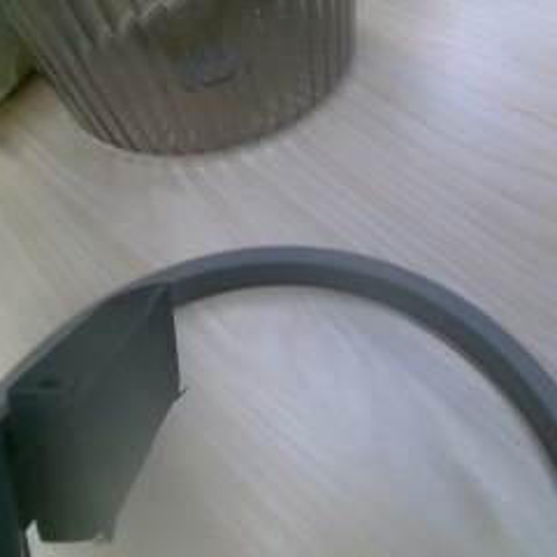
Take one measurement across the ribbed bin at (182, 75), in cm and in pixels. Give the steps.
Real size ≈ 13.9 cm
Edge pixels: (45, 76), (340, 76)
Size in pixels = 340 − 45 = 295 px
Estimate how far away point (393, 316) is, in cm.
18.9
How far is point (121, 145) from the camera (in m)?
0.250
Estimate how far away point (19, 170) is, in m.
0.260
